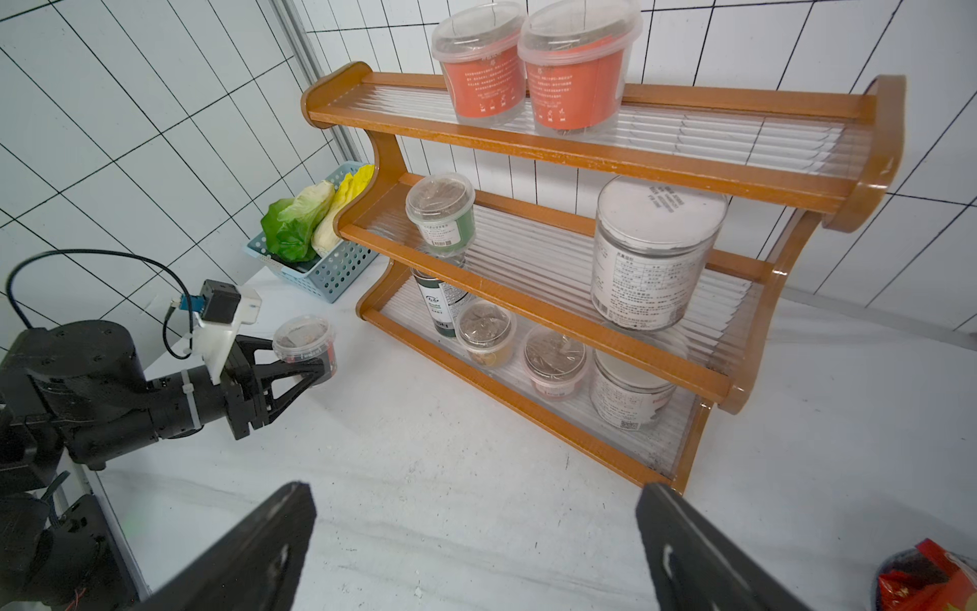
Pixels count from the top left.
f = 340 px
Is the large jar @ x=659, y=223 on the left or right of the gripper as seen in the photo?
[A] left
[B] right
B
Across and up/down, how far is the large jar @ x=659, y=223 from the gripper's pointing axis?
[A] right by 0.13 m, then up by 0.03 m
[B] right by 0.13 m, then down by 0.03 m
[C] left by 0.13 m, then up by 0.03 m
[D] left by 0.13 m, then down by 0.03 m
A
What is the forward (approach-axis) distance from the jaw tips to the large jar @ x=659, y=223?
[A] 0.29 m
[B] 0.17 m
B
